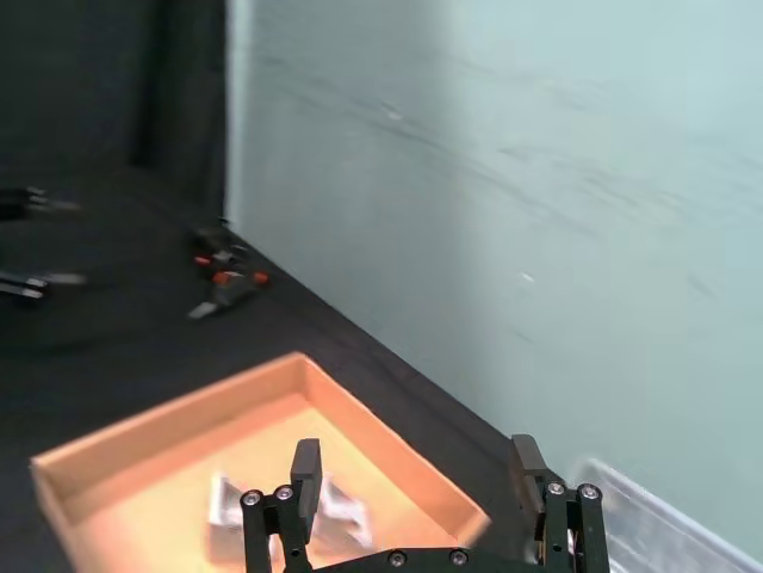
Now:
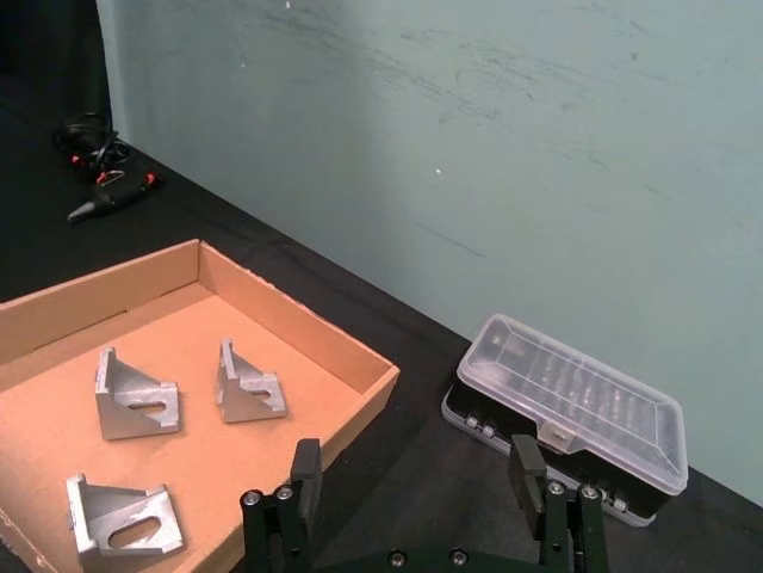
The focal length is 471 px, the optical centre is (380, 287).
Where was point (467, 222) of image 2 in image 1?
[556, 331]
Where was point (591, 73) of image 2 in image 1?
[696, 201]
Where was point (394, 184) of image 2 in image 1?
[482, 285]
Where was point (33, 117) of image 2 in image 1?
[170, 213]
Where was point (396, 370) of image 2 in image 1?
[486, 518]
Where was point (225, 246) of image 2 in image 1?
[323, 352]
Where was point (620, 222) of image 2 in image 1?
[726, 352]
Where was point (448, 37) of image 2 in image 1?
[546, 155]
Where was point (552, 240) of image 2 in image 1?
[647, 360]
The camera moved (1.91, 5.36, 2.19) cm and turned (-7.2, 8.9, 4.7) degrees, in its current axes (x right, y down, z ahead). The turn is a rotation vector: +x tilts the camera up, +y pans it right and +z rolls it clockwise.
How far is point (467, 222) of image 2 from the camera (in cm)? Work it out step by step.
In image 1: (556, 331)
Lens distortion: small
With the camera's turn undone = (556, 331) rotated by (7.2, -8.9, -4.7) degrees = (477, 260)
Shift in y = 260 − 222 = 38 px
Pixels from centre = 260 − 287 = -27 px
Depth = (focal length × move down − pixels from centre × move ahead) / shift = (471 × 5.36 − (-27) × 2.19) / 38 = (2524.56 − (-59.13)) / 38 = 2583.69 / 38 = 68.0 cm
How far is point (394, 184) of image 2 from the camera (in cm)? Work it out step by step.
In image 1: (482, 285)
Lens distortion: small
With the camera's turn undone = (482, 285) rotated by (7.2, -8.9, -4.7) degrees = (405, 221)
Shift in y = 221 − 184 = 37 px
Pixels from centre = 221 − 287 = -66 px
Depth = (focal length × move down − pixels from centre × move ahead) / shift = (471 × 5.36 − (-66) × 2.19) / 37 = (2524.56 − (-144.54)) / 37 = 2669.1 / 37 = 72.1 cm
